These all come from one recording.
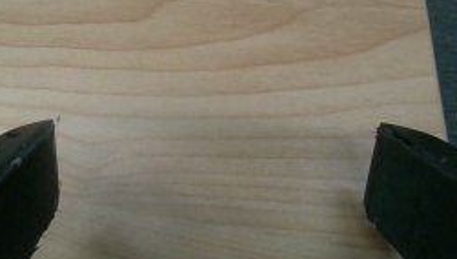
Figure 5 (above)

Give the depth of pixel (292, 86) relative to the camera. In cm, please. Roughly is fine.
~14cm
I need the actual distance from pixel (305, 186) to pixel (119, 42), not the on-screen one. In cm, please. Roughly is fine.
~9cm
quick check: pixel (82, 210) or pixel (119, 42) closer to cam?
pixel (82, 210)
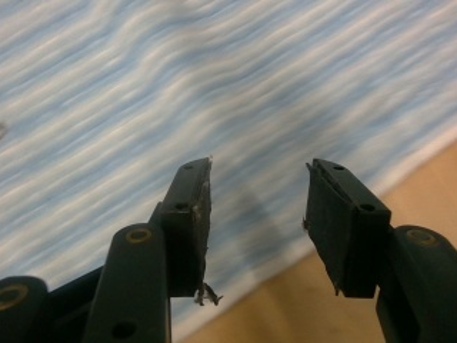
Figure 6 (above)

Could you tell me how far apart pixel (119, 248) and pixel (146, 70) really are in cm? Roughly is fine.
~11cm
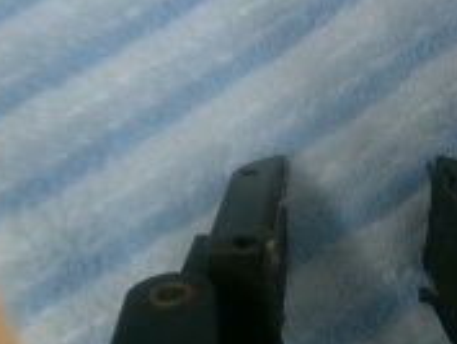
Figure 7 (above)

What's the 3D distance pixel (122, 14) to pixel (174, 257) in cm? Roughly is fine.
~6cm
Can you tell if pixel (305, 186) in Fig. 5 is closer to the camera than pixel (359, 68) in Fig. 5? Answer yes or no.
yes
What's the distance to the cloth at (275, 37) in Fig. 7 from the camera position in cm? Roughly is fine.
~14cm
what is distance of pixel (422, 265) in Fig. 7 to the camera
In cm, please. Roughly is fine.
~12cm
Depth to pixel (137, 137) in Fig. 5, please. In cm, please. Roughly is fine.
~13cm
